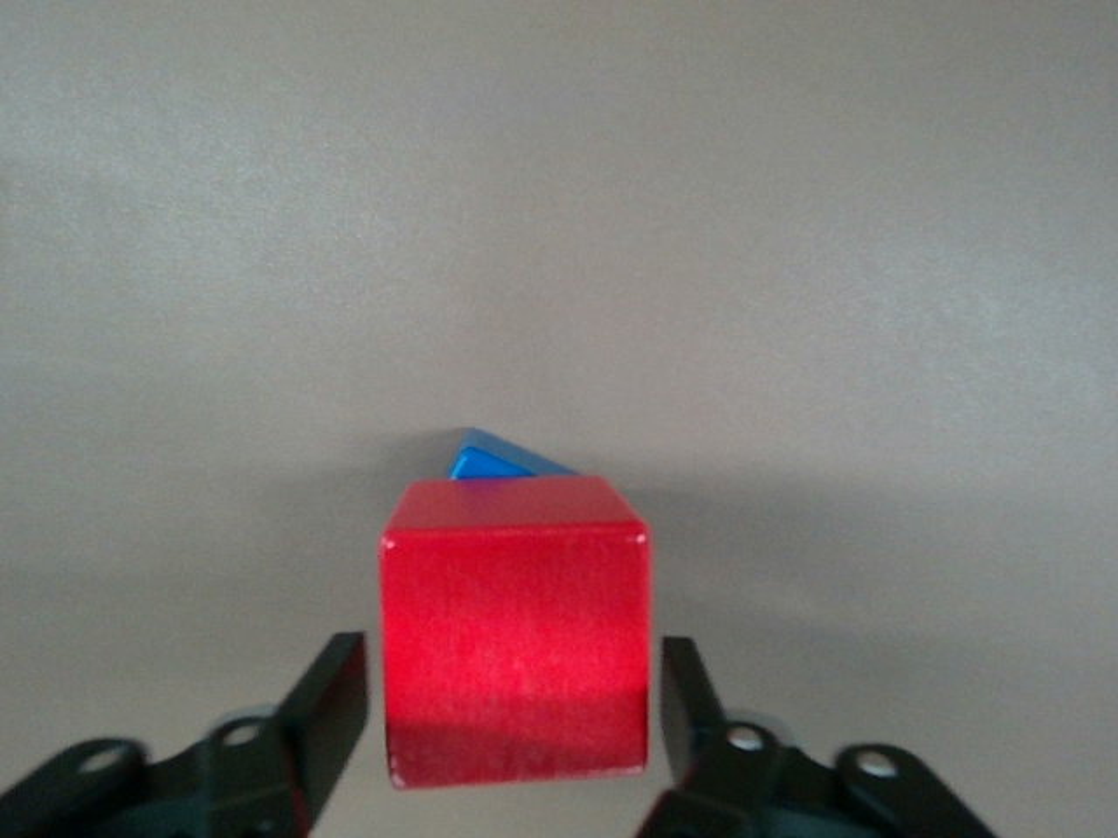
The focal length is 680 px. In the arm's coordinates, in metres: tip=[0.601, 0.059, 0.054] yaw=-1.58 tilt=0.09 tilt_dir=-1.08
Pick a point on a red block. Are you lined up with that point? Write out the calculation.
Red block: at (516, 631)
Going straight down, the gripper lands at: (519, 667)
Error right in the picture ≈ -0.001 m
Error up in the picture ≈ 0.023 m
Picture right, in the arm's axes = (cos(yaw), sin(yaw)) = (cos(-1.58), sin(-1.58)) = (-0.009, -1.000)
Picture up, in the arm's axes = (-sin(yaw), cos(yaw)) = (1.000, -0.009)
Move = error right × picture right + error up × picture up = -0.001 × (-0.009, -1.000) + 0.023 × (1.000, -0.009) = (0.023, 0.001) m
New position = tip + move = (0.601, 0.059) + (0.023, 0.001) = (0.624, 0.060) m
Length of the move = √(0.023² + 0.001²) = 0.023 m
Lined up (within 0.02 m)? 0.023 ≥ 0.02, so no
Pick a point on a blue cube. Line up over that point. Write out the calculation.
Blue cube: at (493, 461)
Going straight down, the gripper lands at: (519, 667)
Error right in the picture ≈ -0.005 m
Error up in the picture ≈ 0.048 m
Picture right, in the arm's axes = (cos(yaw), sin(yaw)) = (cos(-1.58), sin(-1.58)) = (-0.009, -1.000)
Picture up, in the arm's axes = (-sin(yaw), cos(yaw)) = (1.000, -0.009)
Move = error right × picture right + error up × picture up = -0.005 × (-0.009, -1.000) + 0.048 × (1.000, -0.009) = (0.048, 0.005) m
New position = tip + move = (0.601, 0.059) + (0.048, 0.005) = (0.649, 0.064) m
Length of the move = √(0.048² + 0.005²) = 0.048 m
Lined up already (within 0.02 m)? 0.048 ≥ 0.02, so no
